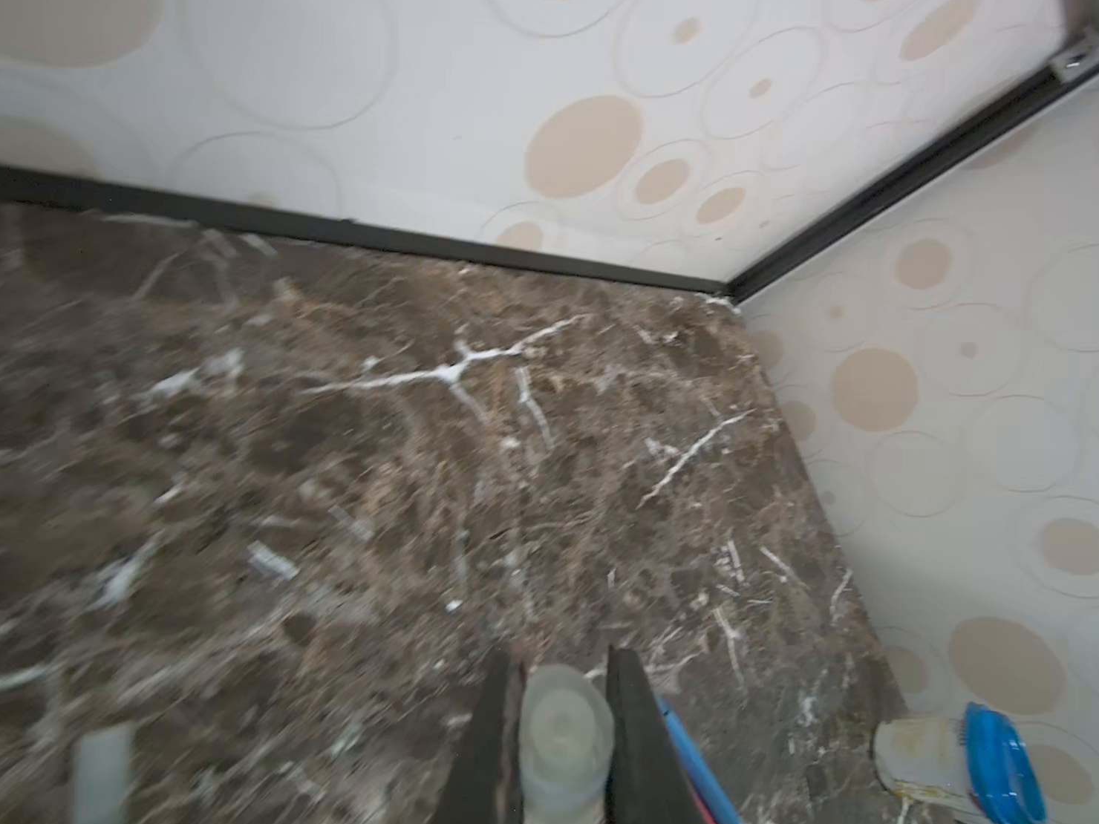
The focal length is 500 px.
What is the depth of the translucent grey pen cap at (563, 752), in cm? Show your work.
True size: about 1.3 cm
Edges: (519, 751), (611, 754)
Apparent size = sqrt((611 - 519)^2 + (754 - 751)^2) = 92 px
Depth = focal length * true size / apparent size = 500 * 1.3 / 92 = 7.1 cm
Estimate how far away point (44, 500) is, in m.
0.21
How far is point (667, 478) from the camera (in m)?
0.48
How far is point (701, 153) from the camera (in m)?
0.48
